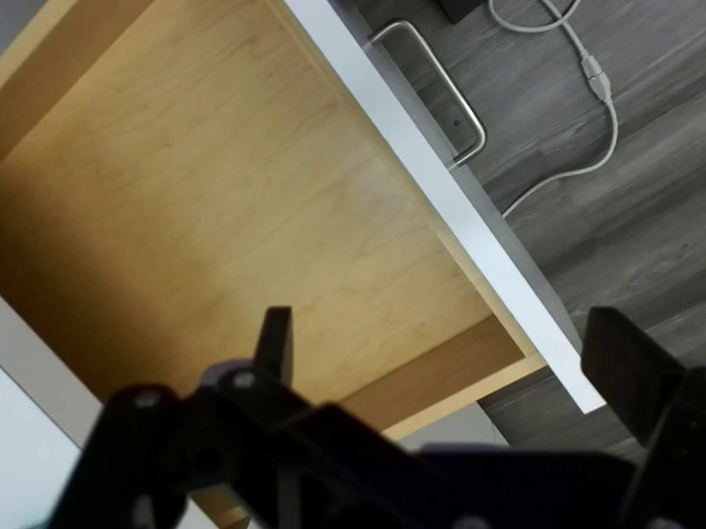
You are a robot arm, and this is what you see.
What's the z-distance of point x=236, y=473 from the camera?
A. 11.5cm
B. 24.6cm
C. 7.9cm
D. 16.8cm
A
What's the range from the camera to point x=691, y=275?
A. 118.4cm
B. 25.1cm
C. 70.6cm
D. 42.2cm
A
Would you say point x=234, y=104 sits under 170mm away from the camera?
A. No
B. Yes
A
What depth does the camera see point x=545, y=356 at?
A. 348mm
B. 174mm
A
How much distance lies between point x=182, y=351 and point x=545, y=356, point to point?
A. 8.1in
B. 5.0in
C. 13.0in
C
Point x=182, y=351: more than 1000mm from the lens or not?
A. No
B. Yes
A
